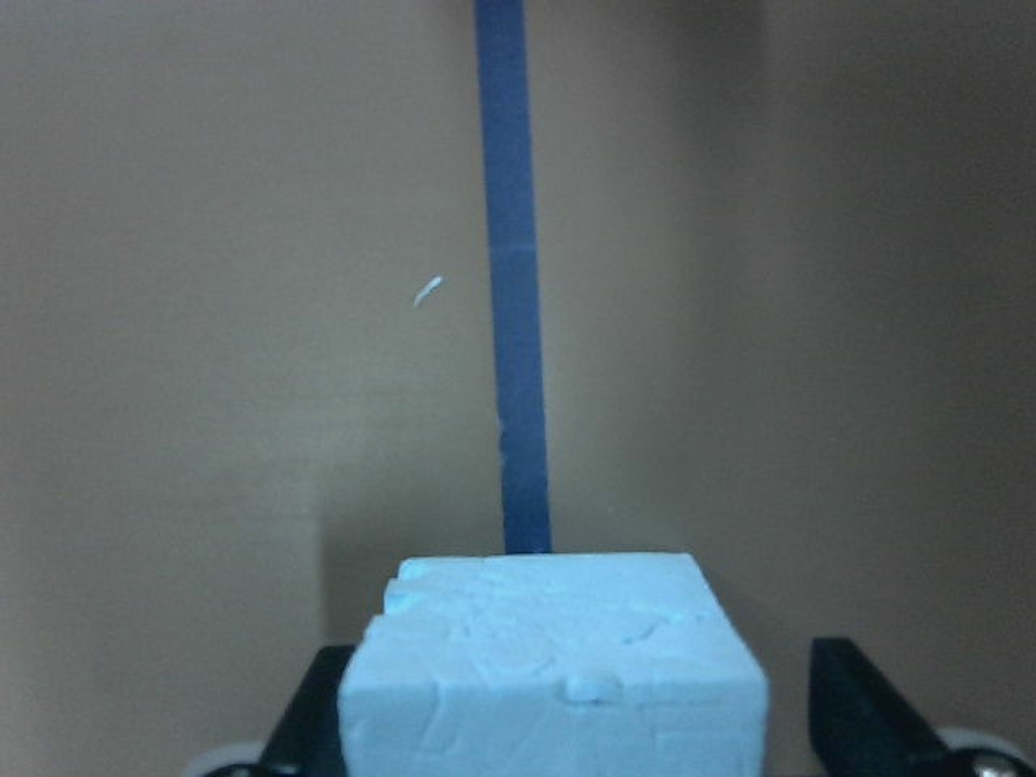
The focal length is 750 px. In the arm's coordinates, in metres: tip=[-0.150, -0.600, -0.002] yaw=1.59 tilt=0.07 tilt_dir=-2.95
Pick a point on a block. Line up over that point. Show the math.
Block: pixel (591, 664)
Where the gripper would land: (580, 656)
Gap right in the image ~ -0.001 m
Gap up in the image ~ 0.021 m
Image right, in the arm's axes = (cos(yaw), sin(yaw)) = (cos(1.59), sin(1.59)) = (-0.019, 1.000)
Image up, in the arm's axes = (-sin(yaw), cos(yaw)) = (-1.000, -0.019)
Move = gap right * image right + gap up * image up = -0.001 * (-0.019, 1.000) + 0.021 * (-1.000, -0.019) = (-0.021, -0.001) m
Goal = tip + move = (-0.150, -0.600) + (-0.021, -0.001) = (-0.171, -0.601) m
Distance to move = sqrt((-0.021)**2 + (-0.001)**2) = 0.021 m
Lined up to begin with (within 0.02 m)? 0.021 >= 0.02, so no
